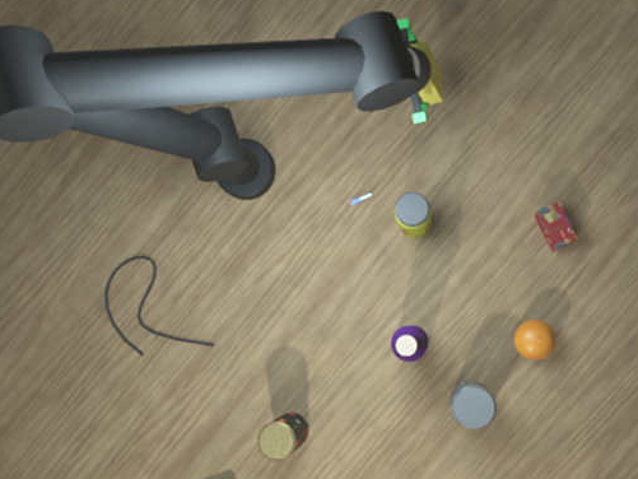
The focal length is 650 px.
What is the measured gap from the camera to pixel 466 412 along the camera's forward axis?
104.2 centimetres

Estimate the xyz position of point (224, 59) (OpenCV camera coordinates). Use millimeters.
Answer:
(-107, -207, 780)

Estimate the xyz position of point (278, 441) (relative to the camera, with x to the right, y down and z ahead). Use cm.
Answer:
(-6.9, 34.0, 108.0)

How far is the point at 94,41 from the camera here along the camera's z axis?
54.01 inches

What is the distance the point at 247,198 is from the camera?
1.248 meters

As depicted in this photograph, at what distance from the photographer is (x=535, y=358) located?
3.583ft

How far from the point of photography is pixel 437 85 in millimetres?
1098

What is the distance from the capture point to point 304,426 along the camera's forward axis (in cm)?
116.6

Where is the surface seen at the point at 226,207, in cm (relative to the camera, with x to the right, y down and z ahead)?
(-17.8, -6.1, 127.8)

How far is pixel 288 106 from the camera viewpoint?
4.203ft

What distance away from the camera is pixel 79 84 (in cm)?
74.1

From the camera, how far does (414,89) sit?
86.0 cm

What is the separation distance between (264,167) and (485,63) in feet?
1.496

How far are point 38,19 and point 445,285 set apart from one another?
38.57 inches
